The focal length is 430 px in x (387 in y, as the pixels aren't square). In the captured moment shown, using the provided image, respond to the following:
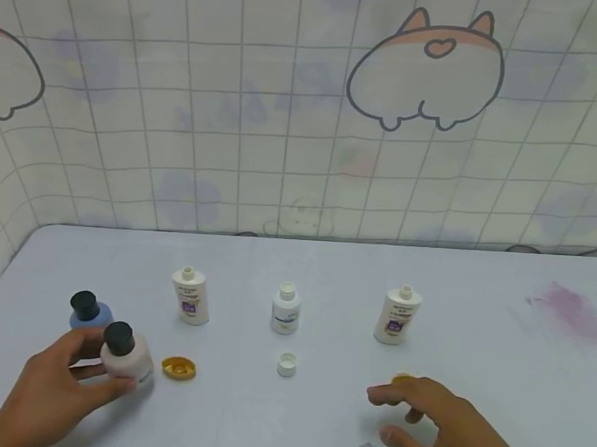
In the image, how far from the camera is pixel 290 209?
0.73 m

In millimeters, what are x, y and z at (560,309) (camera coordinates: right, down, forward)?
(377, 135, 677)

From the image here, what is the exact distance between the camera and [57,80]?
1.782 ft

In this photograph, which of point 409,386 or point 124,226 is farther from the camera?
point 124,226

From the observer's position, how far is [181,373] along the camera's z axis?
0.55 m

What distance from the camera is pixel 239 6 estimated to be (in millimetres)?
498

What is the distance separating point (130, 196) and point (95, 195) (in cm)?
5.7

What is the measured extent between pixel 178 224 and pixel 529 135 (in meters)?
0.56

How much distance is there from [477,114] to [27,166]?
66.9cm

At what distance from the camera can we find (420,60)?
55.0 cm

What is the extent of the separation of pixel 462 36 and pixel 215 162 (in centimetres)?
38.4

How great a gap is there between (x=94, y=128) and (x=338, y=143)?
14.02 inches

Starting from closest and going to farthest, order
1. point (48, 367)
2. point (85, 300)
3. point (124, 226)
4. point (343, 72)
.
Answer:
point (48, 367), point (85, 300), point (343, 72), point (124, 226)

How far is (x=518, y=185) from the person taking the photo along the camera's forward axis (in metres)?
0.70

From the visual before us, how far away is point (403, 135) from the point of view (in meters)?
0.63

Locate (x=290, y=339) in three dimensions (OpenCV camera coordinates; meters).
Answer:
(-0.012, 0.170, 0.602)

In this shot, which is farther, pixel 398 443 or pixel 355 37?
pixel 355 37

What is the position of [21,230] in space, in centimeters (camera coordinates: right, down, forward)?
(-45.2, 1.3, 68.0)

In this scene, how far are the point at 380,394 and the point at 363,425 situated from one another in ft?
0.27

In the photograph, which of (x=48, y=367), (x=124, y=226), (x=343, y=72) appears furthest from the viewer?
(x=124, y=226)

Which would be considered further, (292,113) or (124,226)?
(124,226)

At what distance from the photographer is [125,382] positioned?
462 millimetres

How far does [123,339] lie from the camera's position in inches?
17.68
